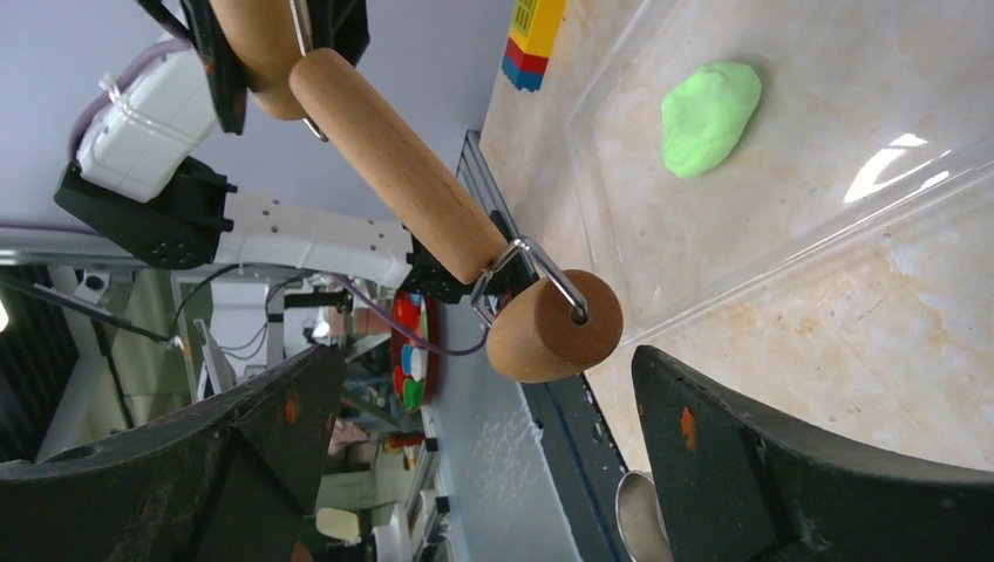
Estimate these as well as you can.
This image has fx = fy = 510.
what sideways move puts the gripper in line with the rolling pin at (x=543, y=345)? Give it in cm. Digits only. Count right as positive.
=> 1.6
